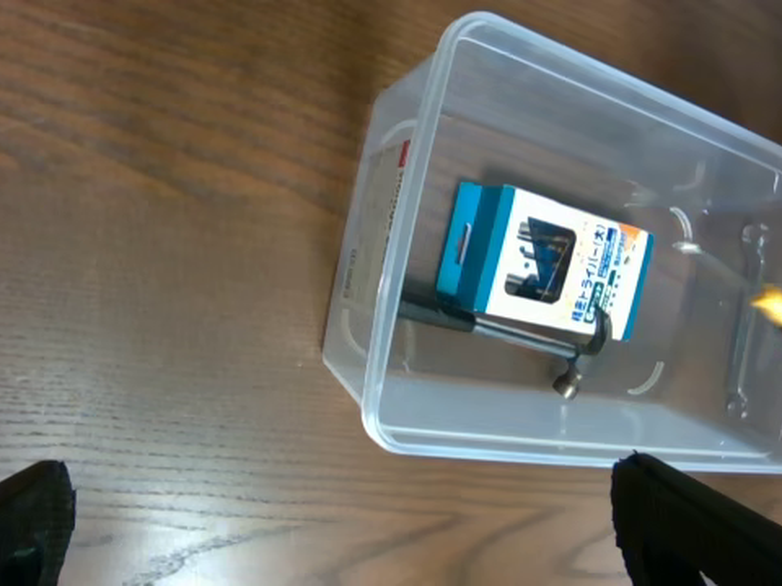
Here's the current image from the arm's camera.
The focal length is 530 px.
By how much should the gripper move forward to bring its tips level with the container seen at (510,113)? Round it. Answer: Roughly 0.26 metres ahead of the tips.
Please tell me if, in the camera image, the end effector must shift up or down to be aimed at the container. Answer: Up from the camera's view.
lateral offset of the box seen at (543,261) from the gripper fingers? Round it. Answer: It's 0.11 metres right.
